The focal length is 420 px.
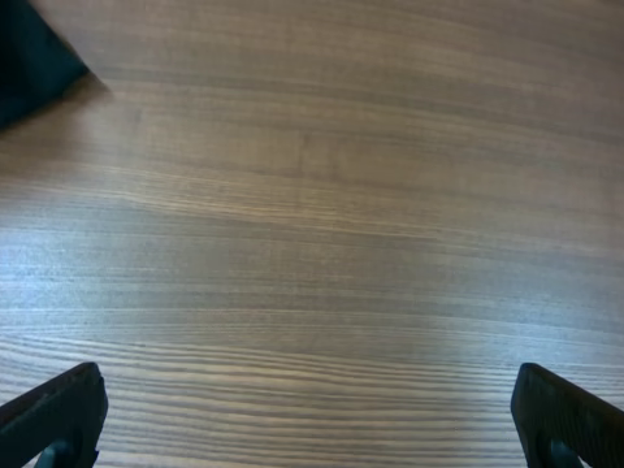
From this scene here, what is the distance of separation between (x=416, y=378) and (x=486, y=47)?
410 mm

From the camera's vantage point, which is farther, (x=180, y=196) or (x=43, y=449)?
(x=180, y=196)

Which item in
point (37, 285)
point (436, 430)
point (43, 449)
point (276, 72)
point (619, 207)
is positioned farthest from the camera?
point (619, 207)

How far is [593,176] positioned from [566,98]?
0.349 feet

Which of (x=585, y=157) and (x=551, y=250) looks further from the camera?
(x=585, y=157)

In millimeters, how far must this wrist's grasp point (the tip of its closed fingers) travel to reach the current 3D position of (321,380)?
299

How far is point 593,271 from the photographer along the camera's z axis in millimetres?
465

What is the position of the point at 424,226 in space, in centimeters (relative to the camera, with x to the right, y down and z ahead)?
(11.7, -0.7, 43.9)

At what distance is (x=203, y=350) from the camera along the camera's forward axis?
14.37 inches

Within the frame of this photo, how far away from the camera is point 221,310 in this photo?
0.377 m

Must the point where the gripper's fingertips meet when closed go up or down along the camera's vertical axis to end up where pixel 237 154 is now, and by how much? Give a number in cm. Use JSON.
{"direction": "up", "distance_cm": 11.4}

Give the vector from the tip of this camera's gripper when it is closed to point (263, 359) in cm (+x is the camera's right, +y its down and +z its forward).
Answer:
(-4.2, 7.7, 27.7)

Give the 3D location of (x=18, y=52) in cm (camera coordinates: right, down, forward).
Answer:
(-25.2, -15.6, 36.0)

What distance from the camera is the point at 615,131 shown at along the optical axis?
0.529 meters

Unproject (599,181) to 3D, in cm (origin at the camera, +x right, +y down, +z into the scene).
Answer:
(34.6, -6.3, 50.2)

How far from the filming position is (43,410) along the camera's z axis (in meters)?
0.074

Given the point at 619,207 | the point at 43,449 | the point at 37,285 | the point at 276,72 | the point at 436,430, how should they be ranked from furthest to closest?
the point at 619,207, the point at 276,72, the point at 436,430, the point at 37,285, the point at 43,449

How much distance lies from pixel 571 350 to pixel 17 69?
0.589 metres

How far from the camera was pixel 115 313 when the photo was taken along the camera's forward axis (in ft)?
1.178

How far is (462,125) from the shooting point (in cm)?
48.4

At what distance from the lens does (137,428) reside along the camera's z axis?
33.9 centimetres

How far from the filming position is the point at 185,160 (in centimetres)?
40.9

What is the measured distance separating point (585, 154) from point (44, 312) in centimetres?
60.1

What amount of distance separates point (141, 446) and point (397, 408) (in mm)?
221

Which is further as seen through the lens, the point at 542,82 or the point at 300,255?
the point at 542,82

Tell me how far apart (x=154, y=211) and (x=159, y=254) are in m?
0.041

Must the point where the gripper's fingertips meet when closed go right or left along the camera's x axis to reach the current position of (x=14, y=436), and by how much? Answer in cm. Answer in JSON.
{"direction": "left", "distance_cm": 4.7}
